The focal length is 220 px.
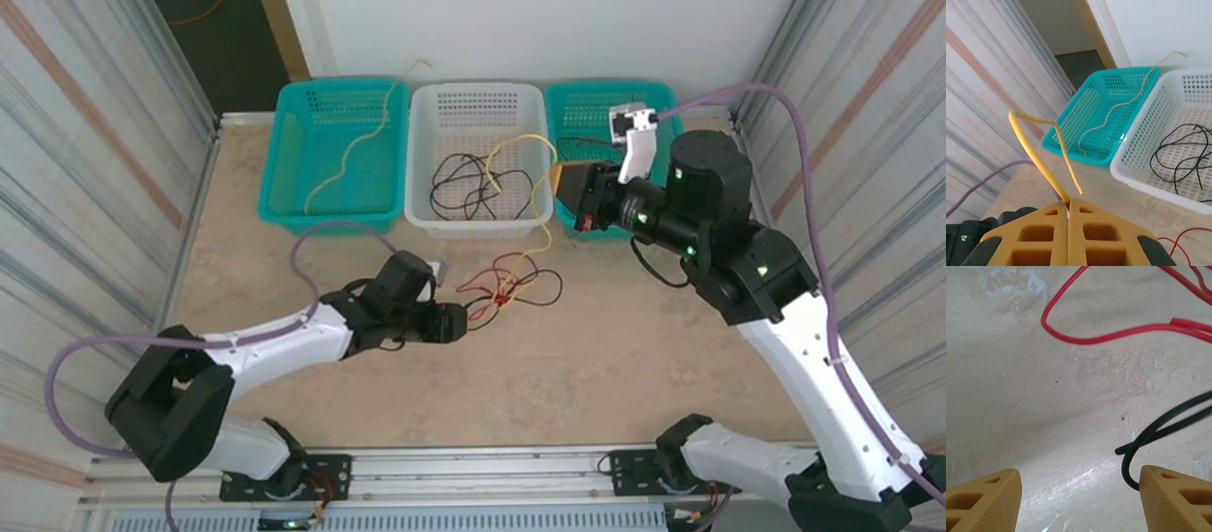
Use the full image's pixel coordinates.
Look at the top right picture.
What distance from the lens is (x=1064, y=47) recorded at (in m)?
3.298

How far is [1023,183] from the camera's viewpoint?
0.756 m

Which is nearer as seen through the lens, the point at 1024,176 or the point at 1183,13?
the point at 1183,13

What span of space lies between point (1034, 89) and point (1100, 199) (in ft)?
1.773

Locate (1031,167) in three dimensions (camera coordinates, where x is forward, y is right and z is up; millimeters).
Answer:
(792, -174, -125)

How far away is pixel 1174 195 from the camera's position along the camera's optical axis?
38.5cm

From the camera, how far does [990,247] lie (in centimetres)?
5.7

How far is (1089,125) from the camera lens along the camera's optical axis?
2.544 feet

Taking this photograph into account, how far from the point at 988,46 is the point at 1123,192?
646 mm

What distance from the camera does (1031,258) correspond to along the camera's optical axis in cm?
6.1

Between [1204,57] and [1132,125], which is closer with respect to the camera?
[1132,125]

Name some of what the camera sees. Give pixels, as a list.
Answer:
- yellow cable (1041,162)

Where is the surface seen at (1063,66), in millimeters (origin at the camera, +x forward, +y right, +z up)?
(3224, -237, 983)

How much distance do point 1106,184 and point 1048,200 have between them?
191 mm

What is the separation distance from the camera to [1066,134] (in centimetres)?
72.7

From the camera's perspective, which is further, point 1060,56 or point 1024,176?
point 1060,56

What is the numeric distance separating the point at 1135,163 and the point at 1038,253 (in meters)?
0.494

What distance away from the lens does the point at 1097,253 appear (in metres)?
0.060
